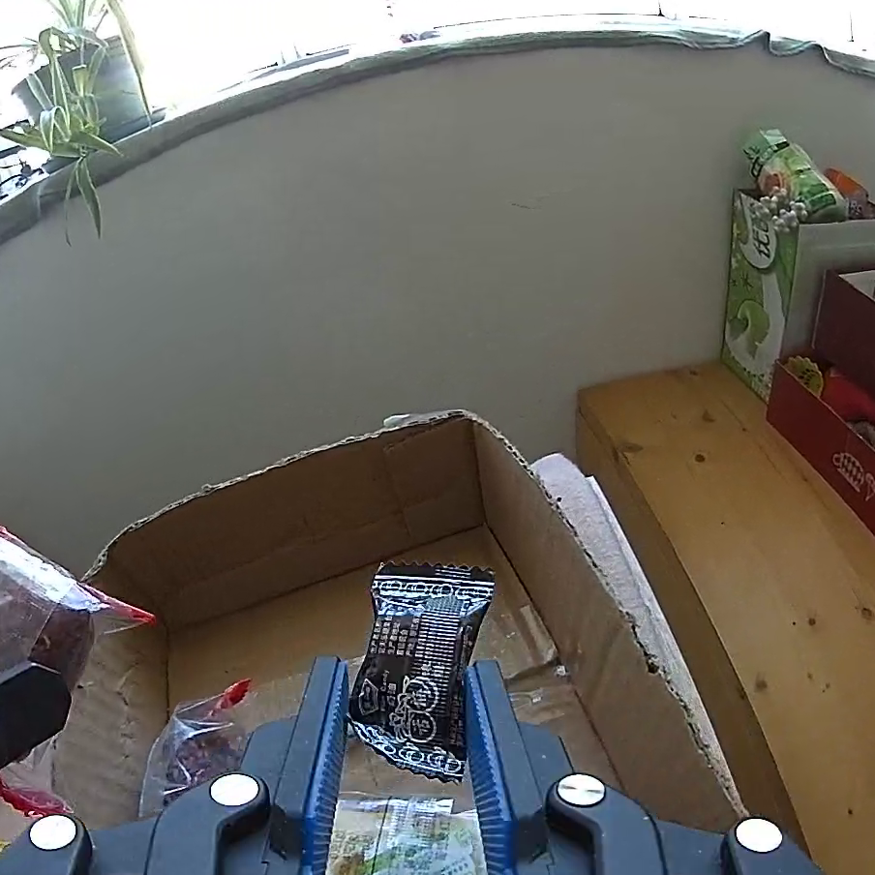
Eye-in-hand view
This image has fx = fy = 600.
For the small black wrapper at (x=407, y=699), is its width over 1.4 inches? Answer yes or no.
no
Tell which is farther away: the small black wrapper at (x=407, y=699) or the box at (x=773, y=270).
the box
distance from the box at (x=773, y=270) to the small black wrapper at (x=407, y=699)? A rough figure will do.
~26 inches
